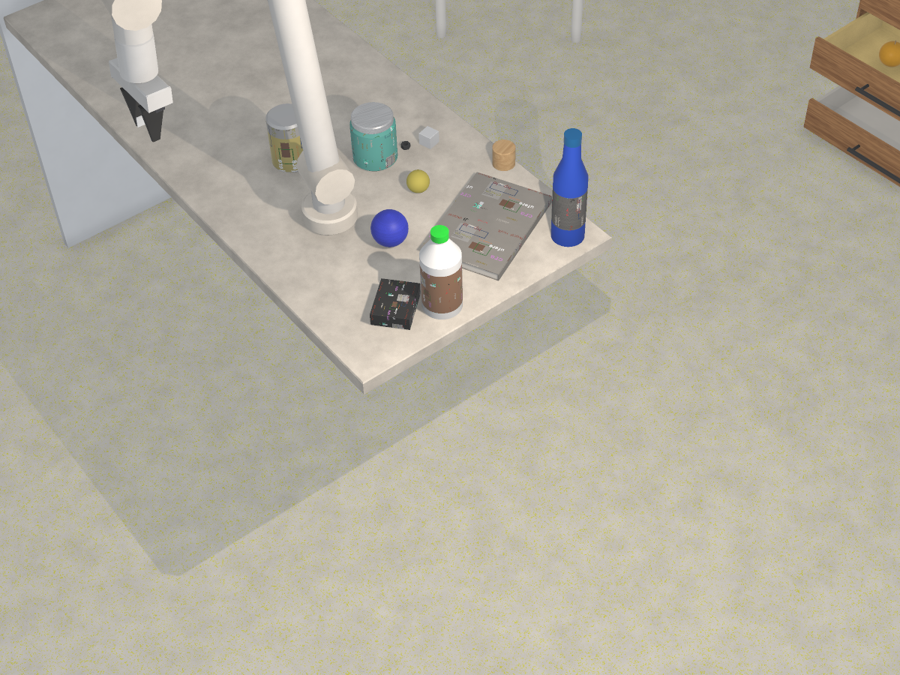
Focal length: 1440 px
Q1. What's the camera's distance to the ball @ (x=418, y=181) (meters)? Answer in a sentence.
A1. From where the picture was taken, the ball @ (x=418, y=181) is about 2.61 m away.

Q2. closer to camera: the spot at pixel (x=838, y=398) or the spot at pixel (x=428, y=259)? Answer in a sentence.
A2. The spot at pixel (x=838, y=398) and the spot at pixel (x=428, y=259) differ in depth, and the closer of them is the spot at pixel (x=428, y=259).

Q3. I'm trying to tell which is farther from the camera, the spot at pixel (x=291, y=4) or the cylinder @ (x=503, y=155). Answer in a sentence.
A3. Between the spot at pixel (x=291, y=4) and the cylinder @ (x=503, y=155), the greater distance from the camera belongs to the cylinder @ (x=503, y=155).

Q4. How far is the cube @ (x=429, y=137) from where the picture was taken (meters)? Answer in a sentence.
A4. The cube @ (x=429, y=137) lies at roughly 2.71 m from the camera.

Q5. What margin of depth does the spot at pixel (x=587, y=525) have over the bottle @ (x=569, y=193) (meters)? Answer in a sentence.
A5. The spot at pixel (x=587, y=525) is farther from the camera than the bottle @ (x=569, y=193) by 0.51 m.

Q6. What is the Euclidean distance between the cube @ (x=429, y=137) and the cylinder @ (x=503, y=155) (meters)? Answer in a sentence.
A6. The straight-line distance between the cube @ (x=429, y=137) and the cylinder @ (x=503, y=155) is 0.15 m.

Q7. Would you say the spot at pixel (x=391, y=289) or the spot at pixel (x=430, y=366) is farther from the camera? Answer in a sentence.
A7. Comparing how far the spot at pixel (x=391, y=289) and the spot at pixel (x=430, y=366) are from the camera, the farther is the spot at pixel (x=430, y=366).

Q8. Tell me how far into the scene the spot at pixel (x=461, y=303) sits, measured from the camera. In meters, please. Answer in a sentence.
A8. From the lens, the spot at pixel (x=461, y=303) is about 2.44 m away.

